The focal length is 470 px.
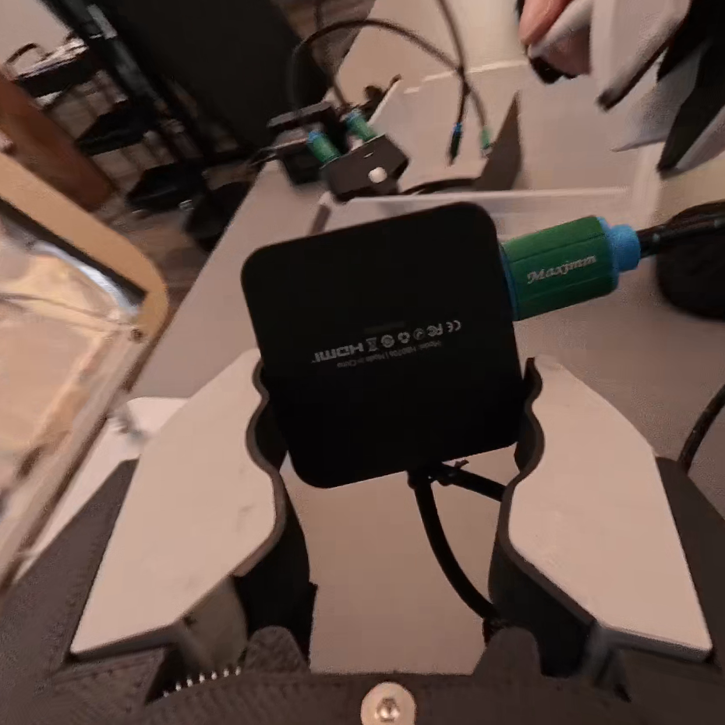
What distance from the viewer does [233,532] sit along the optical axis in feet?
0.245

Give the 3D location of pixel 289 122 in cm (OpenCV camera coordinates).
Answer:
(-10.0, -34.2, 70.7)

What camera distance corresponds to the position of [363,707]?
48 mm

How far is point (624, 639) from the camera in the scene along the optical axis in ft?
0.184

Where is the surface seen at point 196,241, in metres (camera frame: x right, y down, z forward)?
(-0.703, -0.512, 2.133)

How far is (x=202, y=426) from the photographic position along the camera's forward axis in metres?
0.099

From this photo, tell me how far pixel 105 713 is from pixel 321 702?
0.025 m

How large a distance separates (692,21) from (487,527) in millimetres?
296

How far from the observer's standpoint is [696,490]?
3.03 inches

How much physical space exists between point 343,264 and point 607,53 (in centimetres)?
8.7

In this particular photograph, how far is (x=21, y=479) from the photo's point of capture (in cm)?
33.3

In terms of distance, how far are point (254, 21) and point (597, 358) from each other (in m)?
1.073

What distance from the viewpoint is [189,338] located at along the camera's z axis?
0.612 meters

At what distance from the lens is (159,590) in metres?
0.066

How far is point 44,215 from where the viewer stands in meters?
0.384

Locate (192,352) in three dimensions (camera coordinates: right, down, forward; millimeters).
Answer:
(-202, -10, 591)
